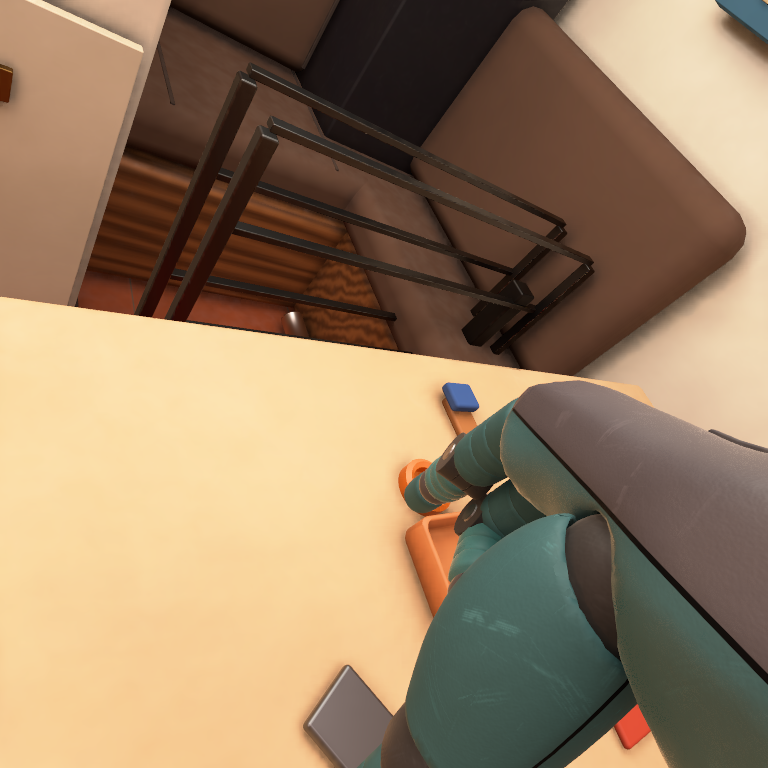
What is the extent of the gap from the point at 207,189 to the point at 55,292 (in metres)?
0.33

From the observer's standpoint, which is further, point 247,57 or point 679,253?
point 247,57

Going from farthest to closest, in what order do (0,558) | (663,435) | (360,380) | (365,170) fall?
(365,170) > (360,380) > (0,558) > (663,435)

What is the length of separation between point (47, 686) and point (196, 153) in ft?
3.83

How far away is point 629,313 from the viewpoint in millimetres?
1113

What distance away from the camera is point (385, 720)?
0.34 meters

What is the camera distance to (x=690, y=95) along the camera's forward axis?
1.17m

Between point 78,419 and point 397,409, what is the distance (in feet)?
0.96

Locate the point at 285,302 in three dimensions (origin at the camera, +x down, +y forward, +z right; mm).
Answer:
(-260, 1665, -314)

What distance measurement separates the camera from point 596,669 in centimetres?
7.1

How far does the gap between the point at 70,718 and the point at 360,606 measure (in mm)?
188

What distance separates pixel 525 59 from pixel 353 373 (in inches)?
47.36

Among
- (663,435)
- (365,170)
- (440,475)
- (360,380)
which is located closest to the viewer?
(663,435)

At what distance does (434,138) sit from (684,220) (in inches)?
32.02

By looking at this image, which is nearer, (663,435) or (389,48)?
(663,435)

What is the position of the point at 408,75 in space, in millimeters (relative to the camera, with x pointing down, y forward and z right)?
(-828, 1402, 66)

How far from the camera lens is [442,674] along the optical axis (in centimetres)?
8.2

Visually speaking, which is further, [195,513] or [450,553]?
[450,553]

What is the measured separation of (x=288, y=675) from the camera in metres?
0.33

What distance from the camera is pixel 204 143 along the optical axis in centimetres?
116.9

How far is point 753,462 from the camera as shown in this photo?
0.222 ft

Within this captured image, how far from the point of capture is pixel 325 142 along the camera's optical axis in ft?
2.22

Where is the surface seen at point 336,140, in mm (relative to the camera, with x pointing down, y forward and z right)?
(-696, 1493, -136)
